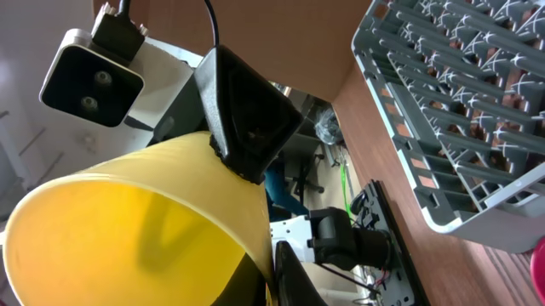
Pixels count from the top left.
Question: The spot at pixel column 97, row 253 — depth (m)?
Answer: Its depth is about 0.107 m.

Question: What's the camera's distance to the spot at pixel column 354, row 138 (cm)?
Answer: About 72.3 cm from the camera.

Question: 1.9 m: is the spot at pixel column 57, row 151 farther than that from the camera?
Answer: yep

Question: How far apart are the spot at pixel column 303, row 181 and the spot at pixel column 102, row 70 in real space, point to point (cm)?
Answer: approx 274.7 cm

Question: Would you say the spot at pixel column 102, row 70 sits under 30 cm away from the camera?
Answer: yep

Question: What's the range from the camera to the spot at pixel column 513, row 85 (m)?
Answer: I'd estimate 0.323 m.

